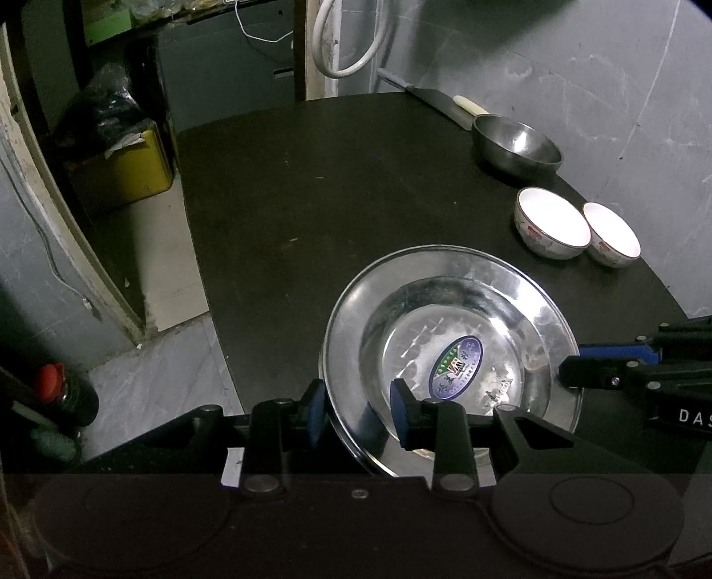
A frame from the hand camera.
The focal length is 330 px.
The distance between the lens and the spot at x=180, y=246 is 48.9 in.
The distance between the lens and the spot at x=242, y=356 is 8.5 in.
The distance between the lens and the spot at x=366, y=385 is 6.7 in.
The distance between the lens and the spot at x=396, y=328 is 7.8 in.
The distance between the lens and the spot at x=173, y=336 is 40.2 in.
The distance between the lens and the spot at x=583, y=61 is 11.0 in.
